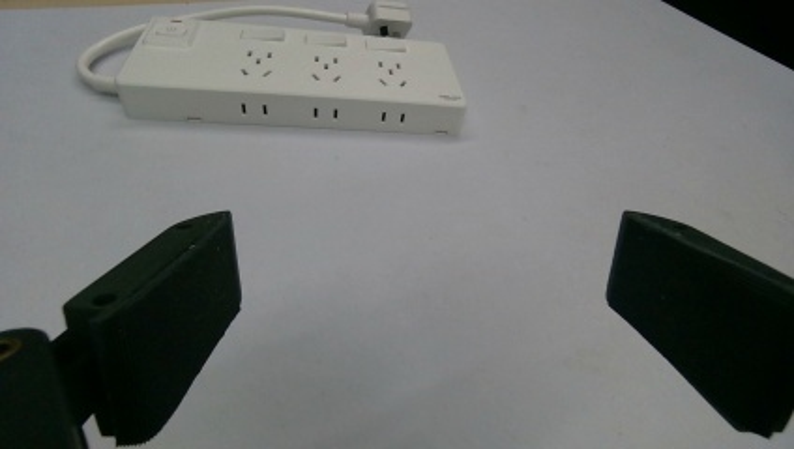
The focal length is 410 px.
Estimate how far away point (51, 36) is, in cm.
28.9
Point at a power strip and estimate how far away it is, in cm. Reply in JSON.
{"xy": [289, 79], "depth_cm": 25.4}
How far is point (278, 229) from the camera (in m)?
0.207
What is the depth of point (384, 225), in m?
0.220
